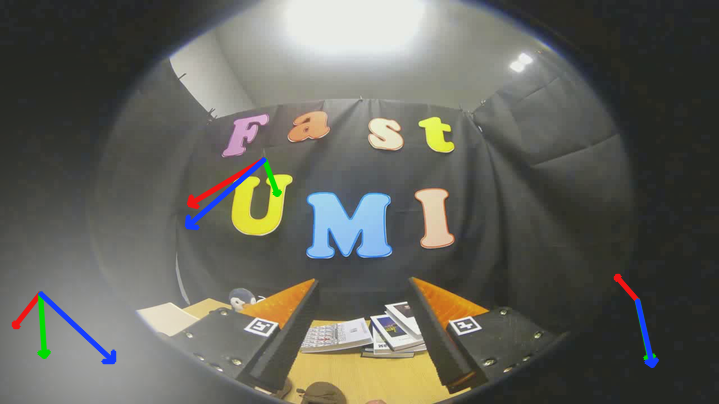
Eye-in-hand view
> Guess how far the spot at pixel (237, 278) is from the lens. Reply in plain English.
Seen from the camera, the spot at pixel (237, 278) lies at a depth of 66.8 cm.
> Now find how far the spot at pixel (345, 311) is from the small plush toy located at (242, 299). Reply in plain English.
The small plush toy located at (242, 299) and the spot at pixel (345, 311) sit about 43.1 cm from each other.
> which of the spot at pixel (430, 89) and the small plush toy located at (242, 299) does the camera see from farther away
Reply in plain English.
Of the spot at pixel (430, 89) and the small plush toy located at (242, 299), the one sitting further away is the spot at pixel (430, 89).
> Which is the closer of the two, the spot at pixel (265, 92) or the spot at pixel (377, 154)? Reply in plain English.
Comparing how far the spot at pixel (265, 92) and the spot at pixel (377, 154) are from the camera, the nearer is the spot at pixel (377, 154).
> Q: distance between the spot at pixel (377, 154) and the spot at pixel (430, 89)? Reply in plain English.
Going straight from the spot at pixel (377, 154) to the spot at pixel (430, 89) covers 177.5 cm.
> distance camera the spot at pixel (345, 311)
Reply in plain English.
The spot at pixel (345, 311) appears at a camera distance of 67.9 cm.
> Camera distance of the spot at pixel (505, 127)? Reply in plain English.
The spot at pixel (505, 127) appears at a camera distance of 61.0 cm.
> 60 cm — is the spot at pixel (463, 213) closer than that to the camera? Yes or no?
no
